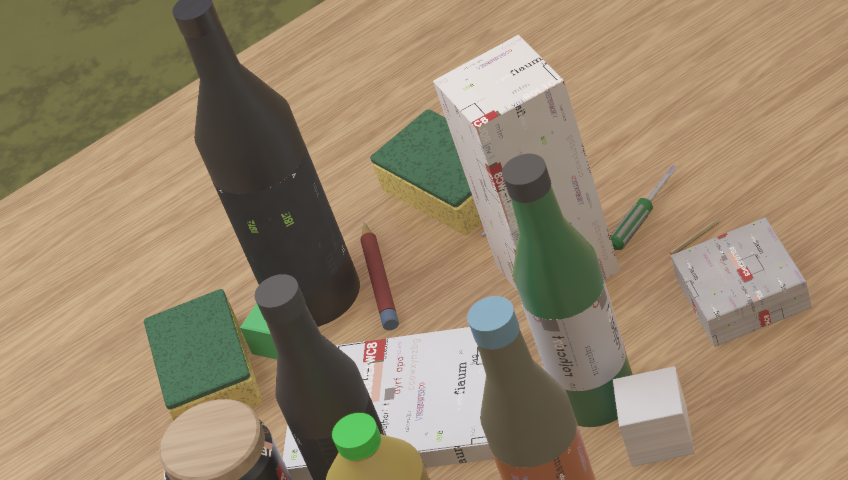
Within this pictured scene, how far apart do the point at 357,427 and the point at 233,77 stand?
308 millimetres

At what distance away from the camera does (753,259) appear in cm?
170.6

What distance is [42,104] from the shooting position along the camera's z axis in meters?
3.184

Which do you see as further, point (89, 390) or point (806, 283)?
point (89, 390)

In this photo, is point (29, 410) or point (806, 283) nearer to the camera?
point (806, 283)

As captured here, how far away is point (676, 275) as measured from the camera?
1744 mm

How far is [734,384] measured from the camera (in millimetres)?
1664

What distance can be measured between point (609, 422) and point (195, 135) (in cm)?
37.5

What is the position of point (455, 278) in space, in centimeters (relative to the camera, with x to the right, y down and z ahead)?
(2.5, 3.0, 182.0)

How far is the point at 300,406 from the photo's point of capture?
5.107ft

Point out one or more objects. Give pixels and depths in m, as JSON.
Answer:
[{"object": "box", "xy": [741, 282], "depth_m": 1.693}]

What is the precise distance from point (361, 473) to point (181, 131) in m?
0.612

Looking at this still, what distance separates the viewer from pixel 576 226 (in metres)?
1.730

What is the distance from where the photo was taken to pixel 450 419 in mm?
1688

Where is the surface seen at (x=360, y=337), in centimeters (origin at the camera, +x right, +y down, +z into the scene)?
(-5.0, 7.6, 180.1)

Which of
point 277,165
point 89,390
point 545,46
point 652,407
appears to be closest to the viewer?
point 652,407

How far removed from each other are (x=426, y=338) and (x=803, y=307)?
0.285 m

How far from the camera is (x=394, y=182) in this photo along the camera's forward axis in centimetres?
188.7
